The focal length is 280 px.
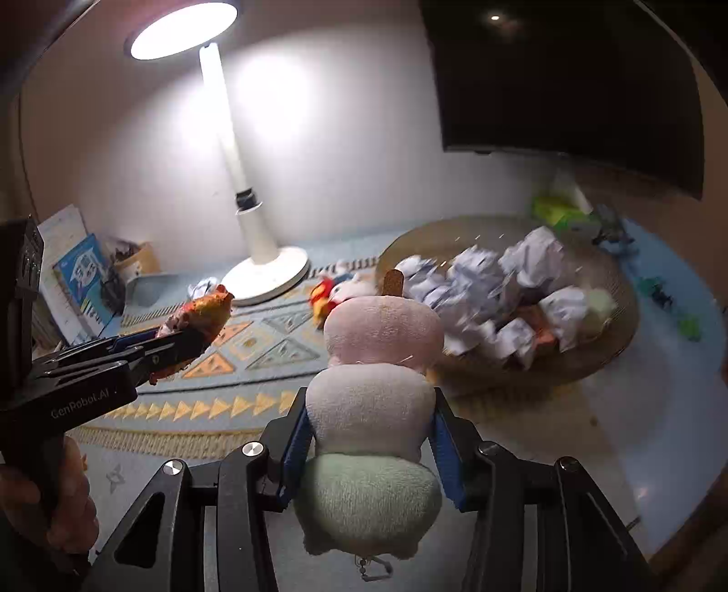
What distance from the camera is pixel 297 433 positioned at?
0.089 m

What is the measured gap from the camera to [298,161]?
0.411 m

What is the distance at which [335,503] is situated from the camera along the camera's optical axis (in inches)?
2.92

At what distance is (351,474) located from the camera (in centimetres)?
8.2

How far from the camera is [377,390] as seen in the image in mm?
99

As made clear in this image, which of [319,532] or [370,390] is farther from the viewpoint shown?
[370,390]

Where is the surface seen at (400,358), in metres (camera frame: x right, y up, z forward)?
(0.014, -0.015, 0.116)

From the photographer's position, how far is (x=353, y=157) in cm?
41.4

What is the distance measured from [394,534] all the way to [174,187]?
59.9 cm

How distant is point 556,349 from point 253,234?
0.441 meters

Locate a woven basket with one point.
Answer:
[605,351]

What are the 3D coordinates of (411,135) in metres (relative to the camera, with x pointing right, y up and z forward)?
(0.074, 0.317, 0.393)

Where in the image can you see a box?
(87,273)

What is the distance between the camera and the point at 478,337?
0.199m

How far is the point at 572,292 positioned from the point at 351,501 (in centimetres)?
24.2

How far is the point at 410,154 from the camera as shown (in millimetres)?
415

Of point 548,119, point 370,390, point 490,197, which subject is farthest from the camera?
point 490,197

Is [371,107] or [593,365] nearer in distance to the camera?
[593,365]

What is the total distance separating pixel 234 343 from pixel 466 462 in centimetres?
32.0
